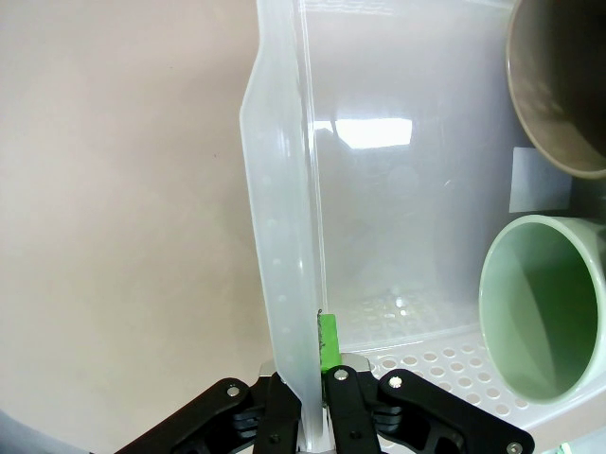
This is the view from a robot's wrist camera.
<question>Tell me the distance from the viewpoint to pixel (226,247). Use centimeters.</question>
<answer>About 19.0 cm from the camera.</answer>
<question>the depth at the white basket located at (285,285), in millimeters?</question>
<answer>About 88 mm.</answer>
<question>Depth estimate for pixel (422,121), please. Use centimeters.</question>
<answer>Somewhere near 17.9 cm.</answer>
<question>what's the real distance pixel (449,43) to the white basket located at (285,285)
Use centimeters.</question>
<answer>Around 17.0 cm.</answer>
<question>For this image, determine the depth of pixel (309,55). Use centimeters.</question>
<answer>16.5 cm from the camera.</answer>
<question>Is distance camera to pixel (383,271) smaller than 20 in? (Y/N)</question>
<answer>Y</answer>
